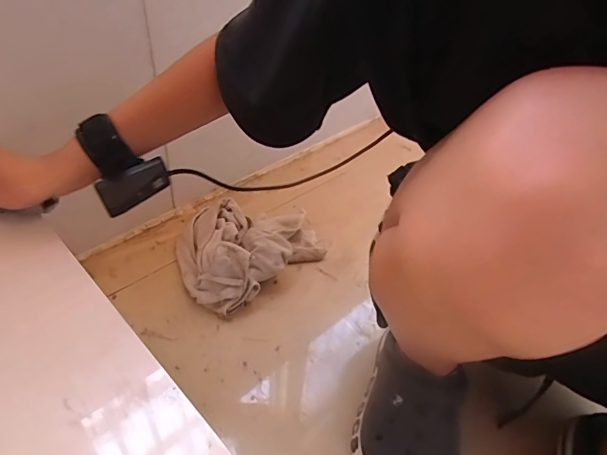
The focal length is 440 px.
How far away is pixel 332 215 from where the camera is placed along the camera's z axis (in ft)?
2.832

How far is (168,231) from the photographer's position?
31.47 inches

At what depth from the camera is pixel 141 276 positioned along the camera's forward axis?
0.696 metres

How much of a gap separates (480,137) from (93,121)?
1.127ft

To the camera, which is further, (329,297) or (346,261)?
(346,261)

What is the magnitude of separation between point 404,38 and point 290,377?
0.437 metres

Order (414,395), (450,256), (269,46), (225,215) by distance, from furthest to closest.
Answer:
1. (225,215)
2. (414,395)
3. (269,46)
4. (450,256)

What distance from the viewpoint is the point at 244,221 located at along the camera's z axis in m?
0.771

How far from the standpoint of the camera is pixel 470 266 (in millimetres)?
188

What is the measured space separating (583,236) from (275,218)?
60.1 centimetres

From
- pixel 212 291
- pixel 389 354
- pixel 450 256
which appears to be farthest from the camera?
pixel 212 291

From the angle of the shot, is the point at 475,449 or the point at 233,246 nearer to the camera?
the point at 475,449

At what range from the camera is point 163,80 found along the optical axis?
0.414m

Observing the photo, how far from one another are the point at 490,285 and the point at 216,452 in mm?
197

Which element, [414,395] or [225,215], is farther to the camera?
[225,215]

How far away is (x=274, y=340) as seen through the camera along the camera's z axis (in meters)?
0.613

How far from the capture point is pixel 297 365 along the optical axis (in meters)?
0.586

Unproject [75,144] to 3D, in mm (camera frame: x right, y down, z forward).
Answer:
(-212, -77, 392)

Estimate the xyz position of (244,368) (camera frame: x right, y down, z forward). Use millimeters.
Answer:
(-80, 189, 575)

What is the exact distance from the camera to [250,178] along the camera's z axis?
3.123 ft

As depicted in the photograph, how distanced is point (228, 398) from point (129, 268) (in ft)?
0.975

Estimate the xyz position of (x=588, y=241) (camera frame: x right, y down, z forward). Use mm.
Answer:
(97, 5, 166)

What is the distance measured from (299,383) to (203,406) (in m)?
0.125
